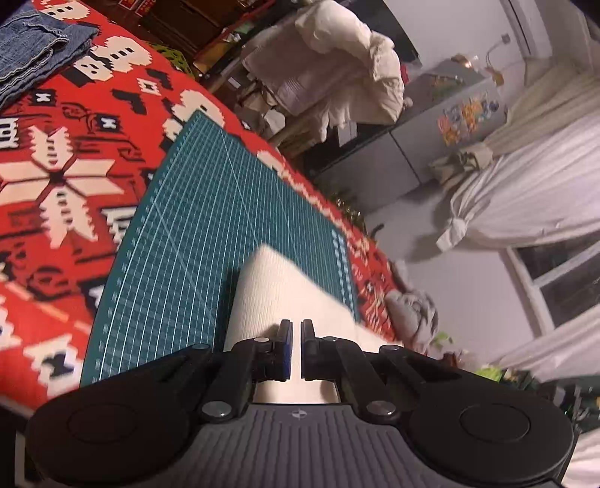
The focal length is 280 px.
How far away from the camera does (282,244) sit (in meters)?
0.29

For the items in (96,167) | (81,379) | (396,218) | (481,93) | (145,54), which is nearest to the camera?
(81,379)

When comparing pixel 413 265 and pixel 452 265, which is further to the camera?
pixel 413 265

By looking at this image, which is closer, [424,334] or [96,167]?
[96,167]

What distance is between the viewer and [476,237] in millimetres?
1310

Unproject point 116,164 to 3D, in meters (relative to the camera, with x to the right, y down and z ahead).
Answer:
(-0.131, -0.071, 0.160)

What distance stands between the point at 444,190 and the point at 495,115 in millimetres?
642

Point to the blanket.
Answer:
(56,168)

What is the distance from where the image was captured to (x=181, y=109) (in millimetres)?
244

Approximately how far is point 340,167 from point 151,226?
5.303 feet

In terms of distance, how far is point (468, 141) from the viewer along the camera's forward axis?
4.628 ft

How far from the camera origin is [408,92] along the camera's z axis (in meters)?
1.47

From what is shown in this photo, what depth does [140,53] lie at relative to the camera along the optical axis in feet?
0.71

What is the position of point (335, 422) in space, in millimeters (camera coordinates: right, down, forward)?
(8, 36, 55)

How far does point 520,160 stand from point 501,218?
449 mm

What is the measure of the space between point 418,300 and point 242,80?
1551mm

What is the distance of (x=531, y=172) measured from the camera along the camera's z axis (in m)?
1.12

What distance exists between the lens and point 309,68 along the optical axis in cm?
74.1

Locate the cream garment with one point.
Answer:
(277,292)

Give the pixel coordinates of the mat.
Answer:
[210, 210]
